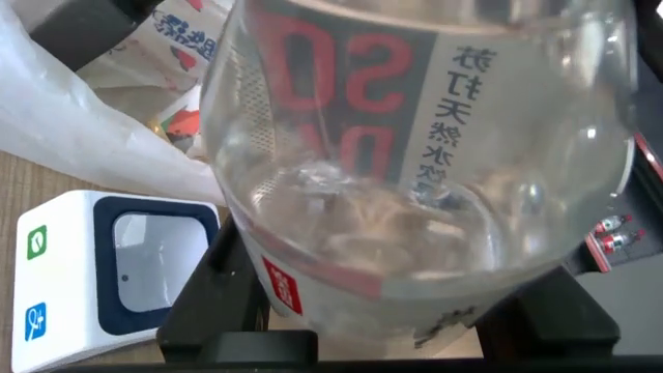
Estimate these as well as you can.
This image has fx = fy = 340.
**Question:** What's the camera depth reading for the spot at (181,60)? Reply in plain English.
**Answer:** The camera is separated from the spot at (181,60) by 36.8 cm.

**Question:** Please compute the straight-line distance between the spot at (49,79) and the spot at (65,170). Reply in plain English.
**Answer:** In the real scene, the spot at (49,79) and the spot at (65,170) are separated by 7.2 cm, point to point.

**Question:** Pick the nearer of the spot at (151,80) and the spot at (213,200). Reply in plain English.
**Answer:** In this photo, of the spot at (151,80) and the spot at (213,200), the one closer to the camera is the spot at (213,200).

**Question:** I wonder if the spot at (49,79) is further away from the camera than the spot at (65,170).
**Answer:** no

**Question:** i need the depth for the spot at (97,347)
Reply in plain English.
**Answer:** In this image, the depth of the spot at (97,347) is roughly 16.6 cm.

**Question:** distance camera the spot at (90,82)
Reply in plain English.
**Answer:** The distance from the camera to the spot at (90,82) is 29.5 cm.

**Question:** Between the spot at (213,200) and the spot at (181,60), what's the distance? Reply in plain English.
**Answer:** The segment joining the spot at (213,200) and the spot at (181,60) has a length of 18.2 cm.

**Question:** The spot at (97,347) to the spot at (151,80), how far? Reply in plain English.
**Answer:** The estimated distance from the spot at (151,80) to the spot at (97,347) is 26.9 cm.

